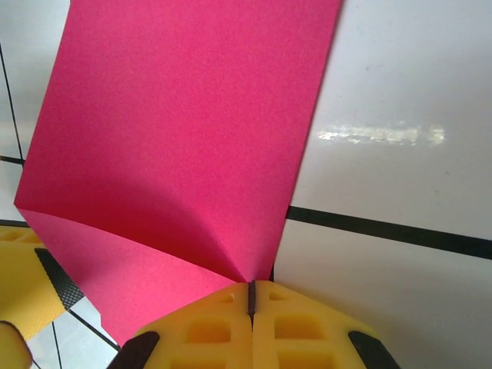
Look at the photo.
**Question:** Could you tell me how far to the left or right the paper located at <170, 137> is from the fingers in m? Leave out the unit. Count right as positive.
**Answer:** -0.028

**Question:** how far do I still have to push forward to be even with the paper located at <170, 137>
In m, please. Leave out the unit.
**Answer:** 0.034

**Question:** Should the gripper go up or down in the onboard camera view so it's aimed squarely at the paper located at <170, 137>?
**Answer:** up

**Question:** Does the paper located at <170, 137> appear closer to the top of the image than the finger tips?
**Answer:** yes

